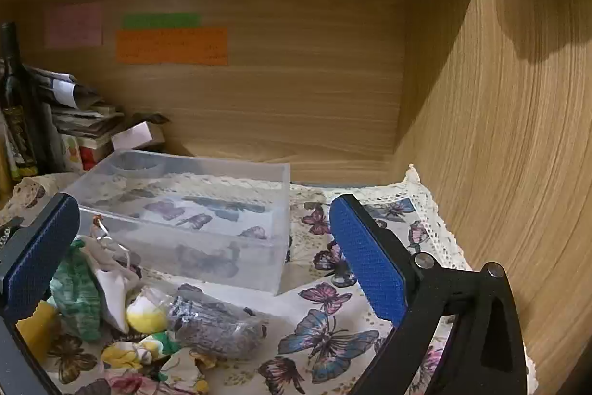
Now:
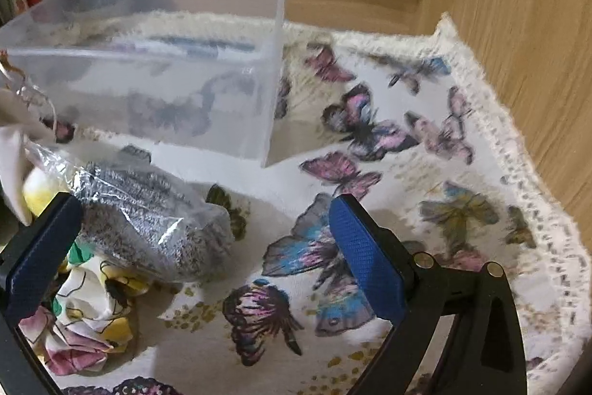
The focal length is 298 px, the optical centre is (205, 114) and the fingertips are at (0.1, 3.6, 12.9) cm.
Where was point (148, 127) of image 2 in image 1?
[195, 271]
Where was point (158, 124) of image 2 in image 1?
[202, 269]
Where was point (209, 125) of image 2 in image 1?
[237, 270]
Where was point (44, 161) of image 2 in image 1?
[148, 295]
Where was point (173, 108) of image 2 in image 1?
[211, 258]
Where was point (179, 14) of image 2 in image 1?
[205, 177]
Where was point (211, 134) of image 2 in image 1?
[239, 276]
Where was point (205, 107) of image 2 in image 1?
[233, 258]
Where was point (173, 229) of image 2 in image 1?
[237, 329]
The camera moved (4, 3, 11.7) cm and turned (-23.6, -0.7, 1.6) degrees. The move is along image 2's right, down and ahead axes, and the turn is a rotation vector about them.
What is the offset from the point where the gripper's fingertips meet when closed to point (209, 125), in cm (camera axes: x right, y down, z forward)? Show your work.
Same point in image 1: (237, 270)
Lens distortion: too large to triangulate
Depth by eye: about 18.6 cm
Right of the camera = (x - centre x) * depth / focal length = (209 - 205) * 18.6 / 298 = 0.2 cm
Down from the camera = (y - centre y) * depth / focal length = (125 - 114) * 18.6 / 298 = 0.7 cm
Offset = (right, down, depth) - fingertips = (0.2, 0.7, 18.6) - (0.1, 3.6, 12.9) = (0.1, -2.9, 5.7) cm
Between the fingers? no
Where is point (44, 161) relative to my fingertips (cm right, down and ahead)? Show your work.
Same point in image 1: (148, 295)
Lens distortion: significant, but it mostly cancels in the depth
With the camera's turn undone = (148, 295) rotated by (23.6, 0.7, -1.6) degrees = (162, 155)
Disparity in x = 162 - 44 = 118 px
Pixels from centre = 162 - 205 = -43 px
Depth = (focal length * move right - pixels from centre * move ahead) / disparity = (298 * 4 - (-43) * 11.7) / 118 = (1192 - (-503.1)) / 118 = 1695.1 / 118 = 14.4 cm
Right of the camera: about -8.8 cm
Down from the camera: about 2.5 cm
Offset = (right, down, depth) - fingertips = (-8.8, 2.5, 14.4) - (0.1, 3.6, 12.9) = (-8.9, -1.1, 1.5) cm
Between the fingers? no
